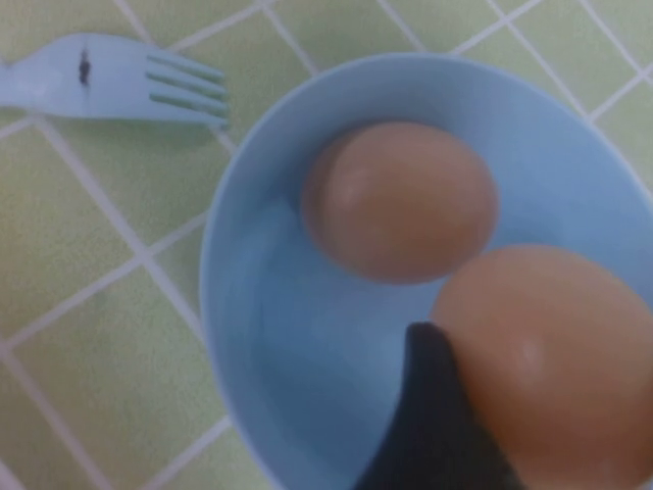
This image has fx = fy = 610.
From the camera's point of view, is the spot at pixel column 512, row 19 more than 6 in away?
yep

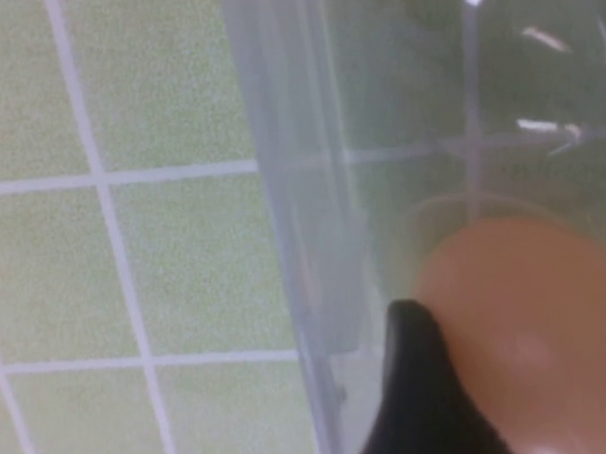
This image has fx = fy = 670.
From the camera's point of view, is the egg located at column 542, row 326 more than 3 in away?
yep

